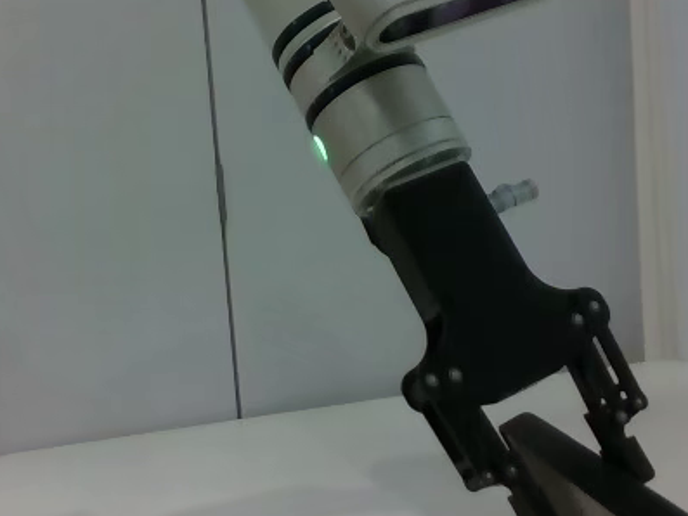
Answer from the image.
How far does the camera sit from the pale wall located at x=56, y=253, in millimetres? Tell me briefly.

Along the camera's viewing axis, the pale wall located at x=56, y=253 is 771 mm out.

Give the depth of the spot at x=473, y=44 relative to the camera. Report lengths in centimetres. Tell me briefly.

The depth of the spot at x=473, y=44 is 84.3 cm.

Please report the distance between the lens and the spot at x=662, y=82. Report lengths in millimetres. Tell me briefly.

In camera coordinates, the spot at x=662, y=82 has a depth of 885 mm.

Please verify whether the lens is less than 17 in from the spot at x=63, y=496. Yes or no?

No.

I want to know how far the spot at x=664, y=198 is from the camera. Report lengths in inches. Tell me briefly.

From where the picture was taken, the spot at x=664, y=198 is about 35.7 in away.

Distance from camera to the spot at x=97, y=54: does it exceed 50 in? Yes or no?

No.

